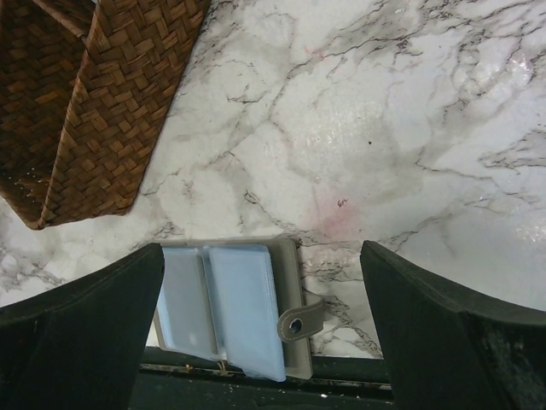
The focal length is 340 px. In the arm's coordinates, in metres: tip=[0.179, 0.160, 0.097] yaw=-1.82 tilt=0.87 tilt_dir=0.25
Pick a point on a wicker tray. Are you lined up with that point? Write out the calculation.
Wicker tray: pixel (91, 73)
Going straight down, the gripper lands at: (329, 220)
Offset right in the image ≈ -0.123 m
Offset up in the image ≈ 0.094 m
Image right, in the arm's axes = (cos(yaw), sin(yaw)) = (cos(-1.82), sin(-1.82)) = (-0.247, -0.969)
Image up, in the arm's axes = (-sin(yaw), cos(yaw)) = (0.969, -0.247)
Move = offset right * image right + offset up * image up = -0.123 * (-0.247, -0.969) + 0.094 * (0.969, -0.247) = (0.121, 0.096) m
New position = tip + move = (0.179, 0.160) + (0.121, 0.096) = (0.300, 0.256) m
Length of the move = sqrt(0.121^2 + 0.096^2) = 0.154 m
Lined up (within 0.02 m)? 0.154 >= 0.02, so no
